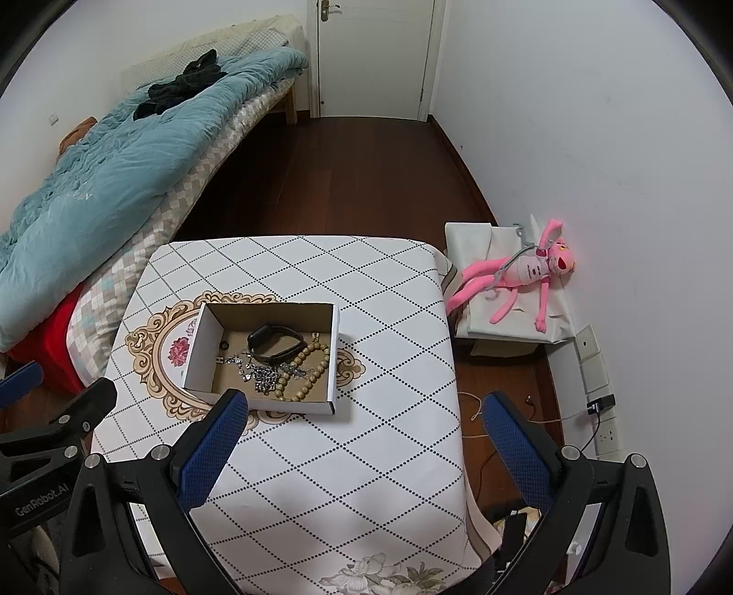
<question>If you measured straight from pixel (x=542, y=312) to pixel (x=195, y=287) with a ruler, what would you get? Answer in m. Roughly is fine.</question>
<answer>About 0.83 m apart.</answer>
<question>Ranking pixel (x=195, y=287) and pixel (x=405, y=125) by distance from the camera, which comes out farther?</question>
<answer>My answer is pixel (x=405, y=125).</answer>
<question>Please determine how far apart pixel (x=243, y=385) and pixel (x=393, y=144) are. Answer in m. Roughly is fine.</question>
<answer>roughly 1.75 m</answer>
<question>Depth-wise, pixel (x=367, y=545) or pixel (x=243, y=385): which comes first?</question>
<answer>The nearer one is pixel (x=367, y=545).</answer>
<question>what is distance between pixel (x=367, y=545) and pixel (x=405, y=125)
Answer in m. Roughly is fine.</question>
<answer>Looks like 2.30 m.</answer>
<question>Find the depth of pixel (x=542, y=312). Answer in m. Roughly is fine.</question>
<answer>Maybe 0.68 m.</answer>
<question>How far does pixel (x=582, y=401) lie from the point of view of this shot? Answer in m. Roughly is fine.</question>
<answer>0.57 m.</answer>
